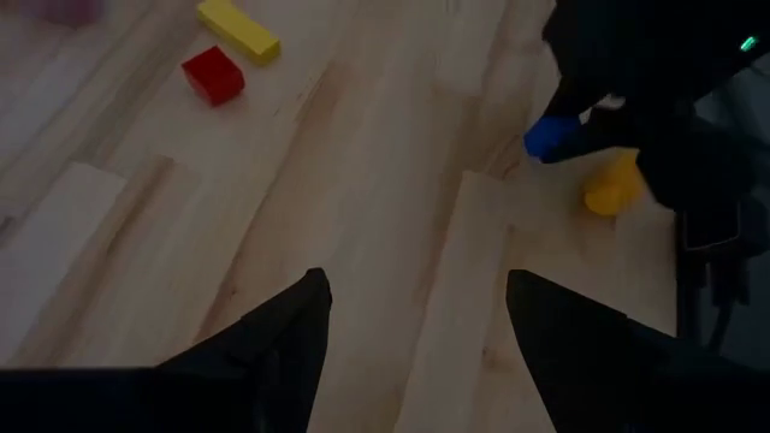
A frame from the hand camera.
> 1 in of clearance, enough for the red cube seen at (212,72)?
Nope.
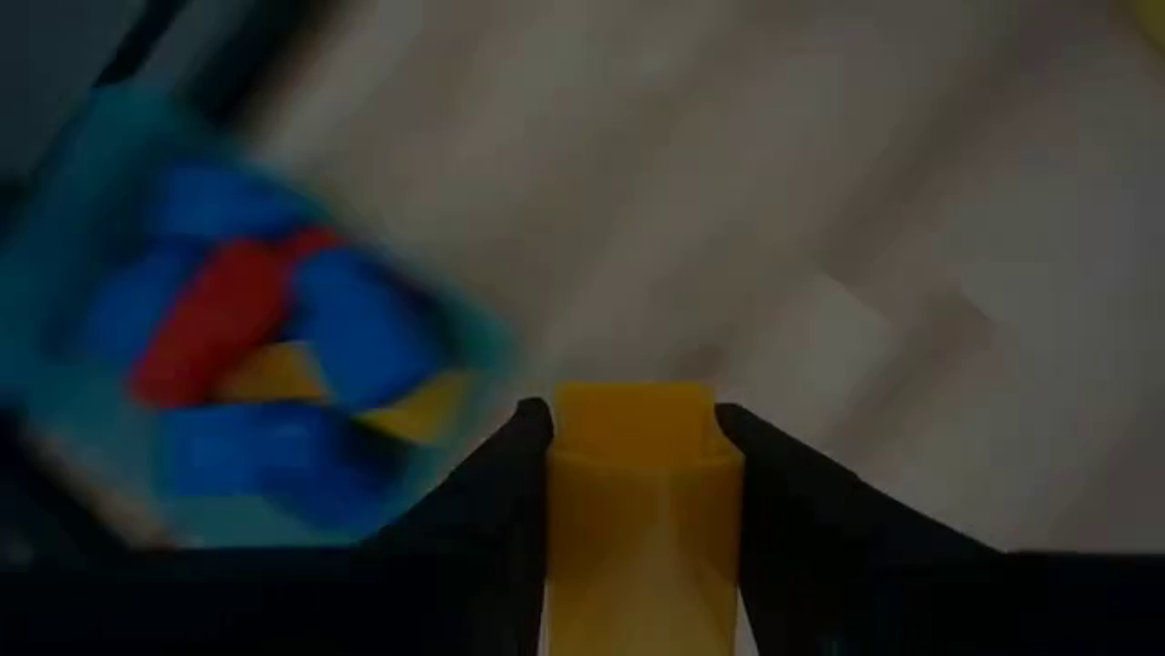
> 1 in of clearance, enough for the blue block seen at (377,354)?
Nope.
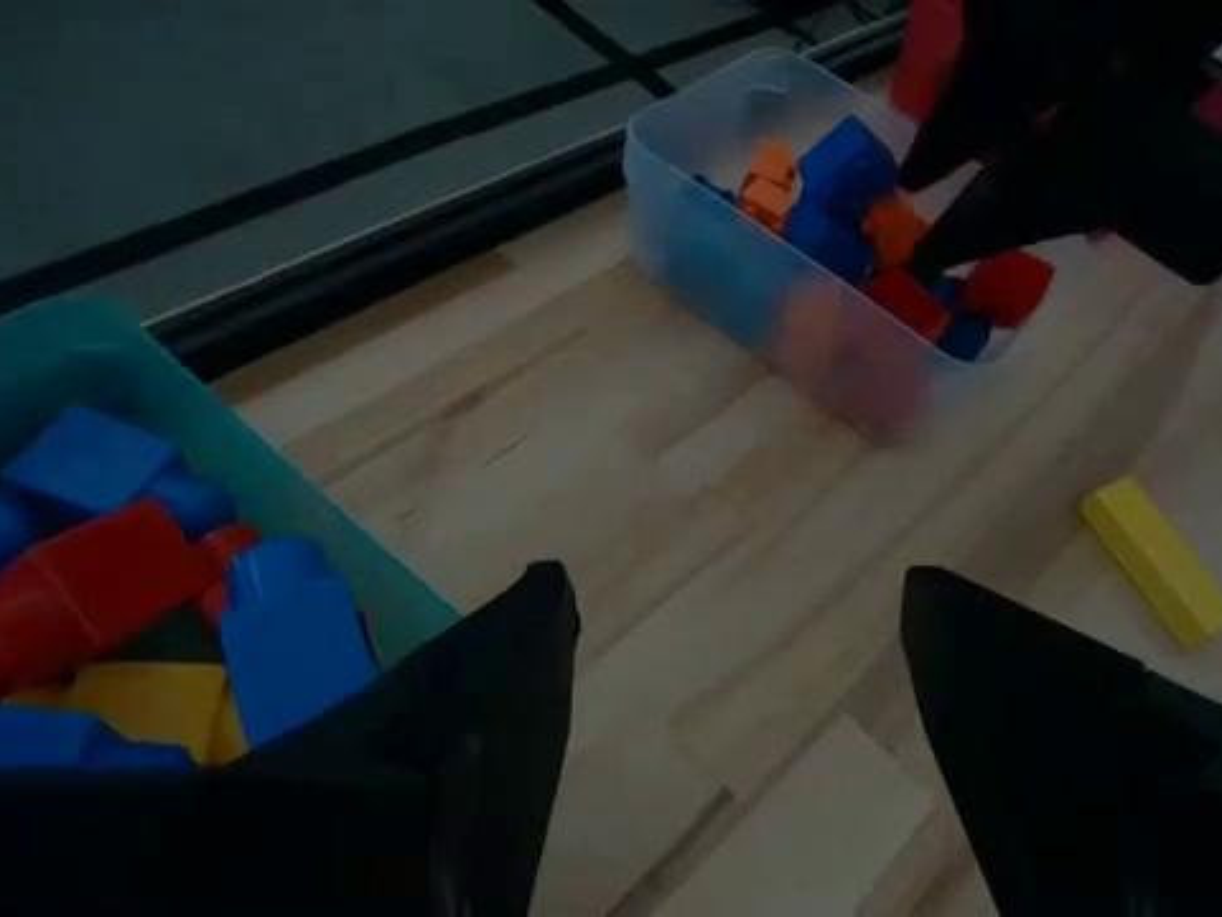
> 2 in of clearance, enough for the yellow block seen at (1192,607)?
Yep.
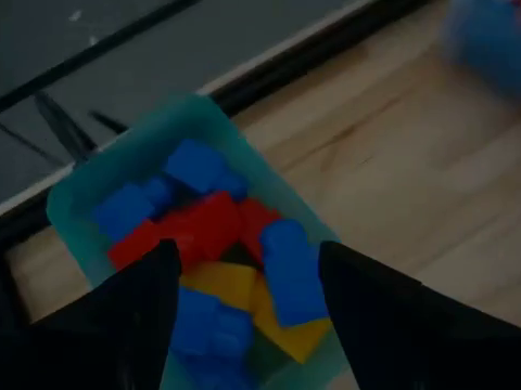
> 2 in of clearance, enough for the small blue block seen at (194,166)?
Yep.
